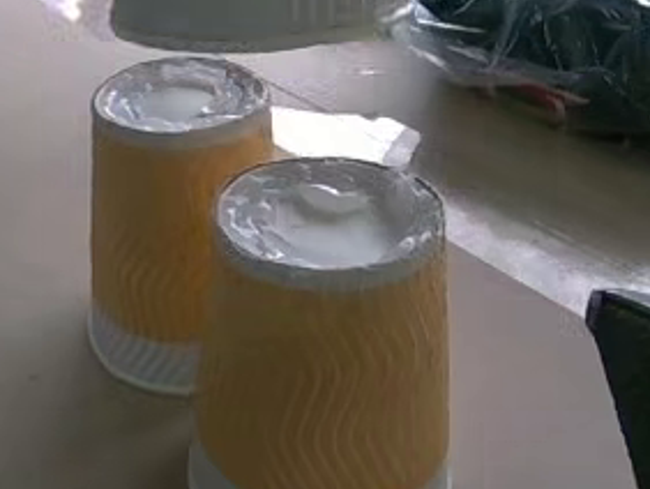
Q: What's the 3D distance the spot at (x=439, y=271) to the spot at (x=443, y=162), in centimeters? Answer in JSON.
A: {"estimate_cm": 19.5}
Q: How far does the spot at (x=547, y=104) lie from the point of view of this shot, in centimeters? Answer in JSON.
A: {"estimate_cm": 42.0}
Q: More than 20 cm between the camera and the spot at (x=641, y=402)? Answer in JSON.
A: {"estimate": false}
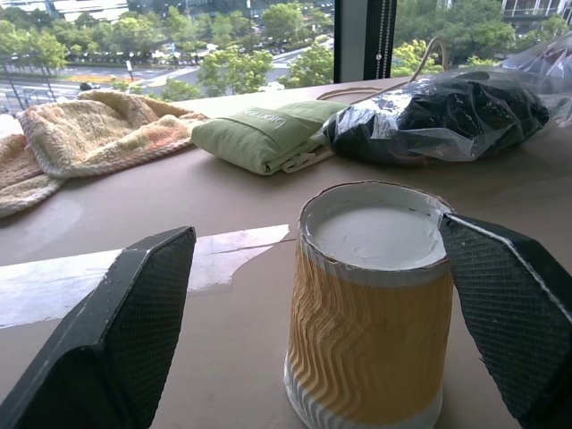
Q: What's the 3D distance the spot at (x=131, y=224) to the spot at (x=89, y=122), in centimeters? Answer in JSON.
A: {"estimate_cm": 19.8}
Q: How far does the spot at (x=19, y=217) lie from the point of view of this shot, in centimeters? Answer in JSON.
A: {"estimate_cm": 29.8}
Q: More than 10 cm between the camera and the spot at (x=533, y=352)? Answer in JSON.
A: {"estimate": false}
